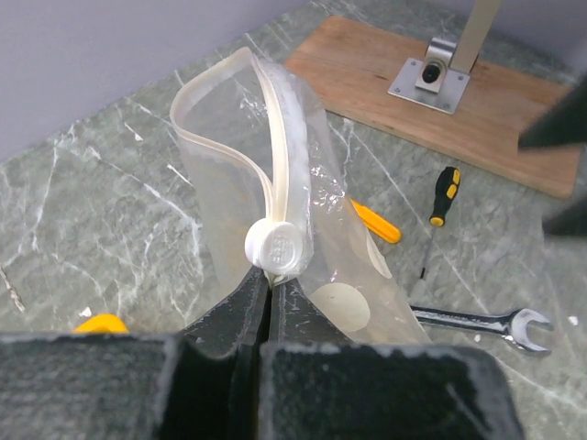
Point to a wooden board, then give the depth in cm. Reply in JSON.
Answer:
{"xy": [455, 120], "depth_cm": 55.2}

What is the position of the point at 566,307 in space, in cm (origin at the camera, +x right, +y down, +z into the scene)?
(28.7, 9.2, 41.3)

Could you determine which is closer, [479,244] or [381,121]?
[479,244]

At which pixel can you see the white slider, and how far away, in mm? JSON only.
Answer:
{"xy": [276, 246], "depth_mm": 128}

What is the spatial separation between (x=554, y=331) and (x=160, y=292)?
407 mm

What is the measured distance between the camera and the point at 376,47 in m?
0.65

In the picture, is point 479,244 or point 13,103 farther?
point 13,103

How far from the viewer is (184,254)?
44.4 cm

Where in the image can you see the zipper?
(279, 128)

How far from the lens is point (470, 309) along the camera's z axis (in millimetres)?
411

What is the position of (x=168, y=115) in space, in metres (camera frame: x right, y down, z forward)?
(-0.181, -0.152, 0.571)

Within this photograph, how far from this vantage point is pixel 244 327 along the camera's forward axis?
84 millimetres

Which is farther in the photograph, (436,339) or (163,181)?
(163,181)

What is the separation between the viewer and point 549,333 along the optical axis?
0.40 meters

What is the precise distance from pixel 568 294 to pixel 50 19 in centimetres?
66.5

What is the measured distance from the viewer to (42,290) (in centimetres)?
41.7

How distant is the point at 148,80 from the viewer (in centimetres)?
60.8

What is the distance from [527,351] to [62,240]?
1.680ft

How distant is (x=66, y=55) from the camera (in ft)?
1.64

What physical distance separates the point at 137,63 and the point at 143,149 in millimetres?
145
